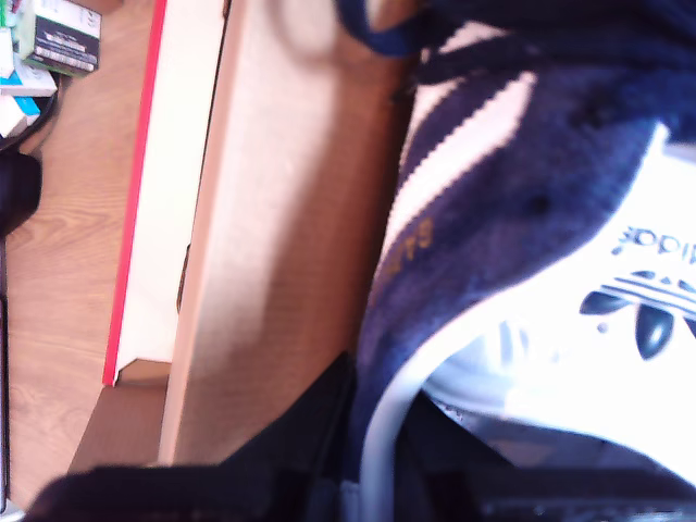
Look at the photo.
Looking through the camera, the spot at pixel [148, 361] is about 13in away.
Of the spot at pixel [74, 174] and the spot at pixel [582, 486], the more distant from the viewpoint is the spot at pixel [74, 174].
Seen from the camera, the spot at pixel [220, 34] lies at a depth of 12in.
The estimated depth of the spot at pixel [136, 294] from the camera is 12in.
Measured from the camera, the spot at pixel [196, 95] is 12in away.
